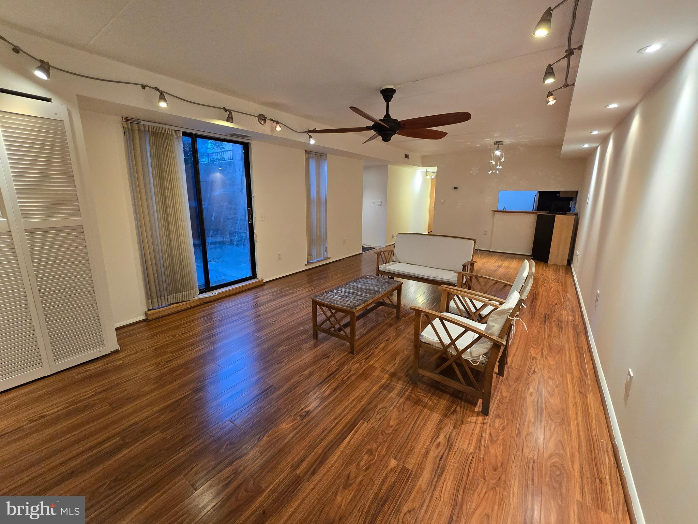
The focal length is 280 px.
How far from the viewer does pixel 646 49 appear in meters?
1.56

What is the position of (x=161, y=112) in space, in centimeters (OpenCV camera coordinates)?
(-192, -153, 289)

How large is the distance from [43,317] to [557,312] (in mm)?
5329

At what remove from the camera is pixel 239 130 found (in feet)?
12.0

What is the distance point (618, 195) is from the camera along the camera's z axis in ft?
9.00

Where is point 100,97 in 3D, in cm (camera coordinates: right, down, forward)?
(-218, -145, 248)

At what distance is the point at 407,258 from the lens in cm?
438

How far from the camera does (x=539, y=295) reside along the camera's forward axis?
427 cm

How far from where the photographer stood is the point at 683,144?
1.48 m

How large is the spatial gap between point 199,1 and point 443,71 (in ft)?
6.82

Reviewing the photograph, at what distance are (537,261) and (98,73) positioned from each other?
7.91m

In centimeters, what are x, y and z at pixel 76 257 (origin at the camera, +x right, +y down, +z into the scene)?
(-230, -4, 238)

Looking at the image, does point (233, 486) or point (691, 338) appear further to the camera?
point (233, 486)

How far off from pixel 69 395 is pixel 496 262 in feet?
23.2

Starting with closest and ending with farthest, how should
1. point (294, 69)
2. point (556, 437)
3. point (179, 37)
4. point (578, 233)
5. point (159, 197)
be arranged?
point (556, 437) < point (179, 37) < point (294, 69) < point (159, 197) < point (578, 233)

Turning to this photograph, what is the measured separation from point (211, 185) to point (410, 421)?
12.8ft

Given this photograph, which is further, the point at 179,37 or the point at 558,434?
the point at 179,37

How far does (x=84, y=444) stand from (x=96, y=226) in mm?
1755

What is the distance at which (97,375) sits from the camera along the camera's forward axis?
2.37 meters

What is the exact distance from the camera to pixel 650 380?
1419 millimetres

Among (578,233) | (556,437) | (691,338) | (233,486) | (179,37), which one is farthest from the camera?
(578,233)

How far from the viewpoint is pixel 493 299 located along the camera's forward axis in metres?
2.54

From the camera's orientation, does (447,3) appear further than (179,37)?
No
